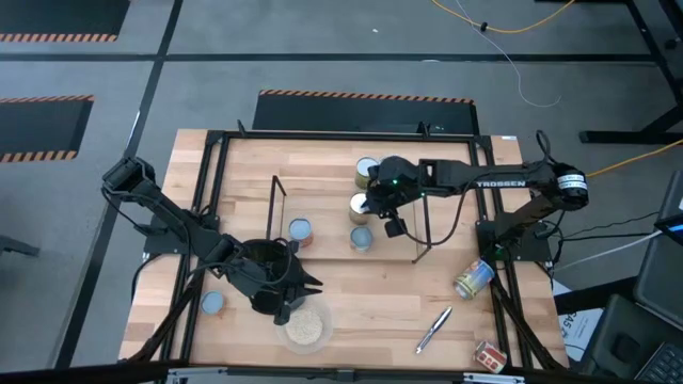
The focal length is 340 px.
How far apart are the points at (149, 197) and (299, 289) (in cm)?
35.3
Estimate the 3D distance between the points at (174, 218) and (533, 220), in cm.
80.9
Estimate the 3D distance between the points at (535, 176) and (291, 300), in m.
0.56
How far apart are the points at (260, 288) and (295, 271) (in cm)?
9.1
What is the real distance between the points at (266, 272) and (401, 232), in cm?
33.2
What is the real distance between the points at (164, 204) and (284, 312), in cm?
32.1
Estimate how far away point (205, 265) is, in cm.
68.5
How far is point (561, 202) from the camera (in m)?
0.67
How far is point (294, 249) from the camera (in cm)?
76.7
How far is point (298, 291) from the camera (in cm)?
73.1
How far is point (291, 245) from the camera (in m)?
0.77
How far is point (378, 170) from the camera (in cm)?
85.1
